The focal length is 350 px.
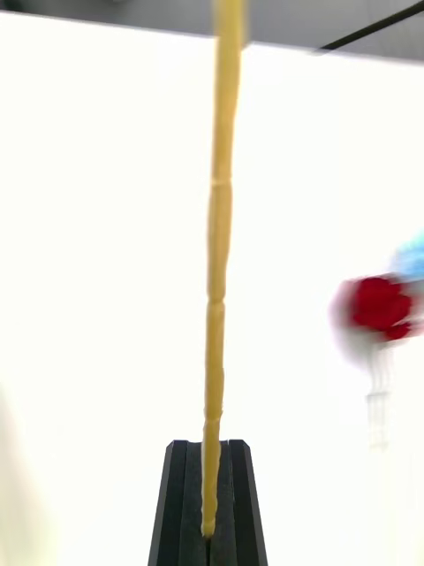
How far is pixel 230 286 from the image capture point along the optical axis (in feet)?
1.205

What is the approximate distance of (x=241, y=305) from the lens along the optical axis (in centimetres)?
37.0

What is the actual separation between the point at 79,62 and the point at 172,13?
108.6 centimetres

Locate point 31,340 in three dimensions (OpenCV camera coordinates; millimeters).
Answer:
(-149, 47, 288)

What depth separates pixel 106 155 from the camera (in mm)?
325

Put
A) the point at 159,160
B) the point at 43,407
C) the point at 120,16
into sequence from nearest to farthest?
the point at 43,407 < the point at 159,160 < the point at 120,16

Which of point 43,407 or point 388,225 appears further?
point 388,225

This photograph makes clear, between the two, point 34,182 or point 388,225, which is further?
point 388,225

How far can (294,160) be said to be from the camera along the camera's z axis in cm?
41.6

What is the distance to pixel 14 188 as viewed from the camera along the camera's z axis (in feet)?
0.957

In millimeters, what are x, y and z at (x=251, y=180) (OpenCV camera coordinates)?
(46, -115, 389)

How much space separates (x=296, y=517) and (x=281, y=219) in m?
0.333

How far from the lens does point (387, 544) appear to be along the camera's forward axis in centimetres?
42.6

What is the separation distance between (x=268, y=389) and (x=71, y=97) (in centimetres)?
35.0

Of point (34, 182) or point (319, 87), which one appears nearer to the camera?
point (34, 182)

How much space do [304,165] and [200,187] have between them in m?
0.144

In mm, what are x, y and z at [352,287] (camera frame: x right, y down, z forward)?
(165, 5, 402)

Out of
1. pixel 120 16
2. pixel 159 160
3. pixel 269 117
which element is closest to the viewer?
pixel 159 160

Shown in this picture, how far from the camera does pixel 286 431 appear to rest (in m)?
0.381

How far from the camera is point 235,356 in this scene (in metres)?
0.363

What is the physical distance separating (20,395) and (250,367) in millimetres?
216

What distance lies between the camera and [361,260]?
1.466 ft

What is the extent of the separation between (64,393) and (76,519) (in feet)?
0.352
